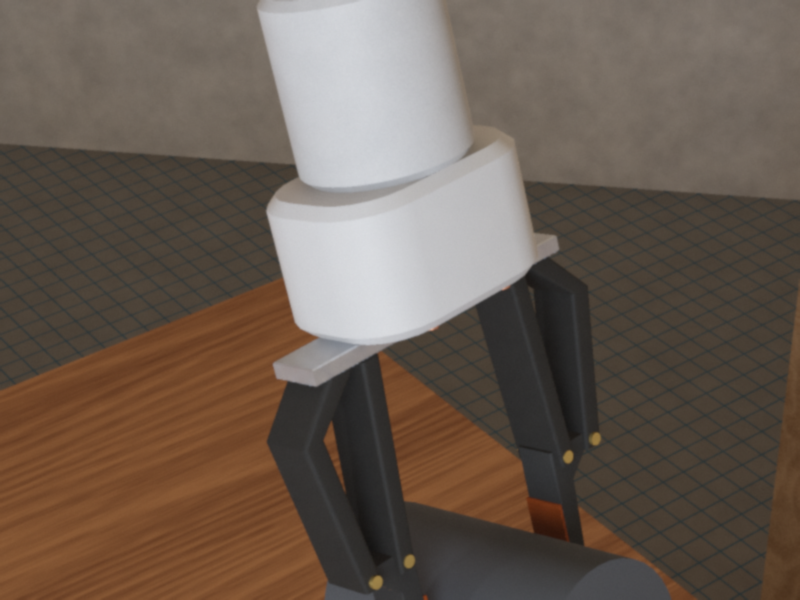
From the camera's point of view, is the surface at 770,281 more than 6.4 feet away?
Yes
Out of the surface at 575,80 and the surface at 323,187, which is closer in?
The surface at 323,187.
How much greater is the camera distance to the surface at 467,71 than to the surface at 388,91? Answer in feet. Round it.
My estimate is 8 feet.
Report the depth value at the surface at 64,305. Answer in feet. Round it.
Roughly 10 feet.
